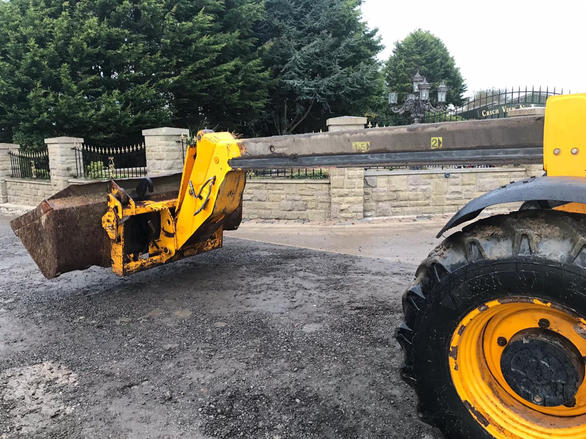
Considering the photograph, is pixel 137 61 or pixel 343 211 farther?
pixel 137 61

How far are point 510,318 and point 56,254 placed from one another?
4.09 meters

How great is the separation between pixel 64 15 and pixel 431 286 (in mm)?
16198

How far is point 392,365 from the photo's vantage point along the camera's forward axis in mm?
3350

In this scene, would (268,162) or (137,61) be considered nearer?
(268,162)

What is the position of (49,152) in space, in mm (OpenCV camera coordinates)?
(-6453, -1768, 12125)

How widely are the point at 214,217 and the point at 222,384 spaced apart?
2028 millimetres

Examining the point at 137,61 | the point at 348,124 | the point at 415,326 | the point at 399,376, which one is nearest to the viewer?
the point at 415,326

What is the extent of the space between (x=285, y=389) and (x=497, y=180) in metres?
8.59

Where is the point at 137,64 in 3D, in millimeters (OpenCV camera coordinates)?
(-5271, -5271, 15531)

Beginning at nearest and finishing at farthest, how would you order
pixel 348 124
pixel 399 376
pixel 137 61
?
pixel 399 376, pixel 348 124, pixel 137 61

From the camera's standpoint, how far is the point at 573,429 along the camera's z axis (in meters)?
2.00

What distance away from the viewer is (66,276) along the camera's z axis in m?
5.85

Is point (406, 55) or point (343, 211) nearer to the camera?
point (343, 211)

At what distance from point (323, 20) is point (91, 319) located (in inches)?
656

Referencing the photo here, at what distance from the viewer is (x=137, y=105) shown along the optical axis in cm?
1531

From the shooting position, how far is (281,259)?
6582 mm

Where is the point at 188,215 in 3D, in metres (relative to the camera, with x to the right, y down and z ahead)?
(-1.08, -0.05, 4.74)

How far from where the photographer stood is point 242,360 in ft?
11.5

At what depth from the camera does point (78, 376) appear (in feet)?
10.9

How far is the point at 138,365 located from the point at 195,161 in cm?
206

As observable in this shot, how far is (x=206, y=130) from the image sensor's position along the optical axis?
467cm

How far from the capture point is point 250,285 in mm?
5375
